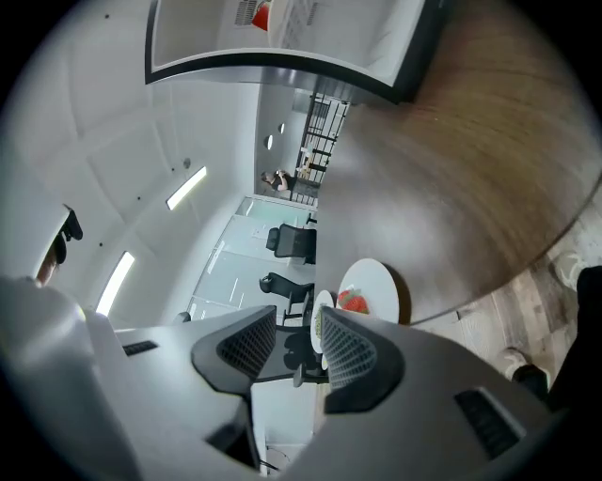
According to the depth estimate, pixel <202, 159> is 3.20 meters from the camera.
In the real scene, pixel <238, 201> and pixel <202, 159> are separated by 1.61 meters, point to point.
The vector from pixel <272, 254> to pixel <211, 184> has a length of 2.93 meters.
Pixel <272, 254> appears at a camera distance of 3.12 meters.
